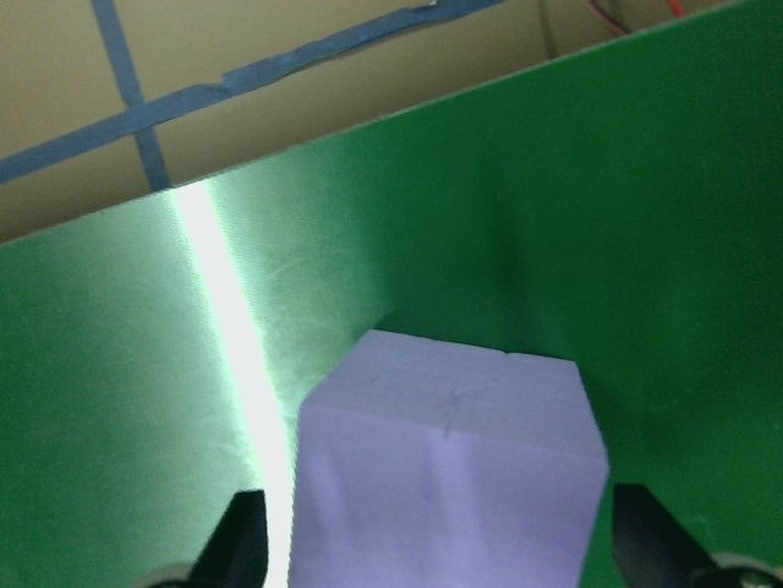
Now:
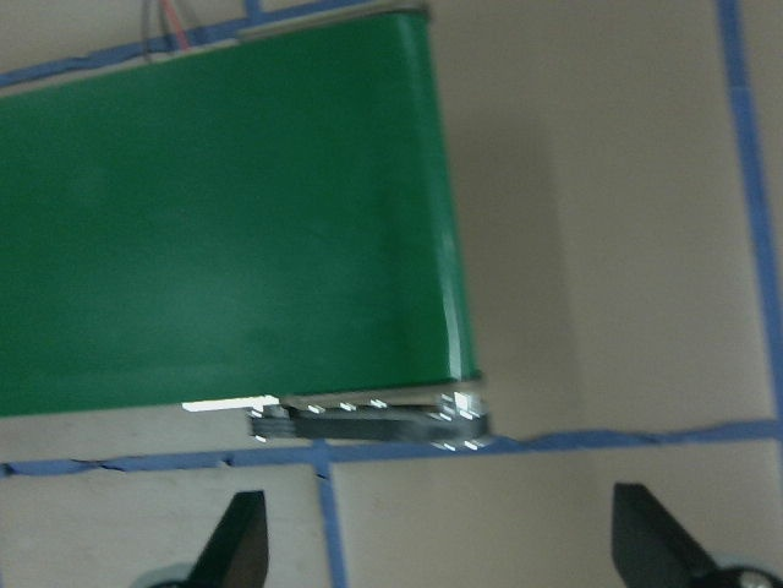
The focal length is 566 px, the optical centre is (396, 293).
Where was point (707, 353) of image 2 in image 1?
out of view
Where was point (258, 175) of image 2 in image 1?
out of view
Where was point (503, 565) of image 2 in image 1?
out of view
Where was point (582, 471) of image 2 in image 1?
out of view
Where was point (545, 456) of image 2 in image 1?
out of view
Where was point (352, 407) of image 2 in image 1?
out of view
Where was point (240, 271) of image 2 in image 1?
out of view
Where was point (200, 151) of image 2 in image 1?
out of view
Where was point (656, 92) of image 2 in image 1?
out of view
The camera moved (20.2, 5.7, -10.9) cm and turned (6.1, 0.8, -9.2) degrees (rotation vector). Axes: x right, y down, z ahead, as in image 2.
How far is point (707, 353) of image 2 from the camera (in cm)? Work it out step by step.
Same point in image 1: out of view, so can't triangulate
Depth ≈ 28.1 cm
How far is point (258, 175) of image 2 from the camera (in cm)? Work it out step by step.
Same point in image 1: out of view, so can't triangulate
Depth ≈ 24.2 cm
